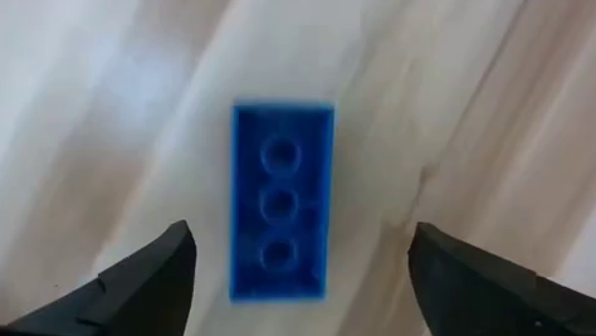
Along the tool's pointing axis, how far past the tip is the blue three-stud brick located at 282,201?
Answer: 25 mm
